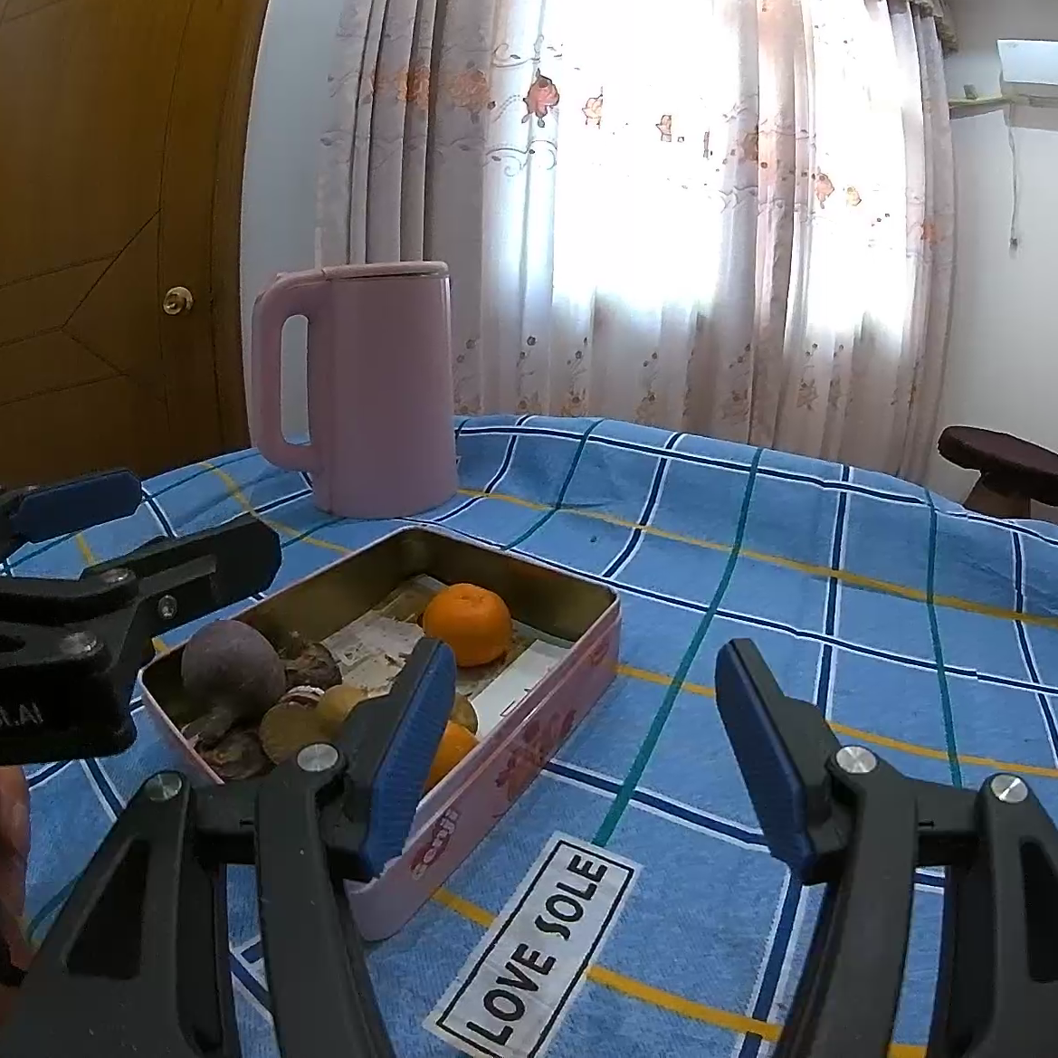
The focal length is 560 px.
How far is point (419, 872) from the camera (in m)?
0.150
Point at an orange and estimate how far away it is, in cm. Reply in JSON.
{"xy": [467, 618], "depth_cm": 27.5}
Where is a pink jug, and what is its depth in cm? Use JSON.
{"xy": [376, 455], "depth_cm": 44.4}
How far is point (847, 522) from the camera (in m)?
0.395
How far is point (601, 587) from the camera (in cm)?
28.3
